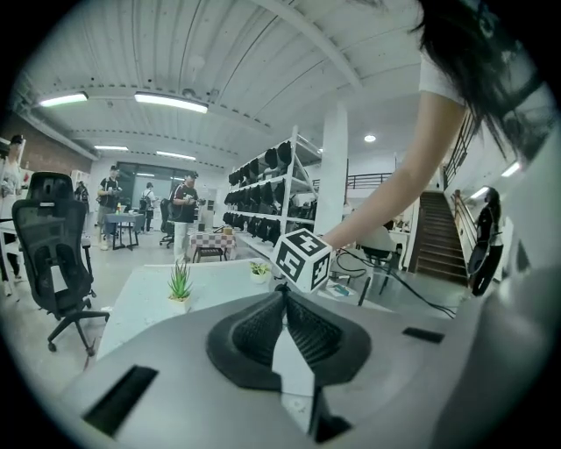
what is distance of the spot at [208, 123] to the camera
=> Estimated at 233.5 centimeters.
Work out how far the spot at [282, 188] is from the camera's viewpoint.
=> The camera is 130.7 centimeters from the spot at [282, 188].
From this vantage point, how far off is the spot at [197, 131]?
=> I'd say 263.3 centimeters.
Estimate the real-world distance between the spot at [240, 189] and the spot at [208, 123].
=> Looks like 194.9 centimeters.
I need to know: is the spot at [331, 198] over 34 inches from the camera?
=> yes
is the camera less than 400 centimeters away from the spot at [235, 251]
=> yes
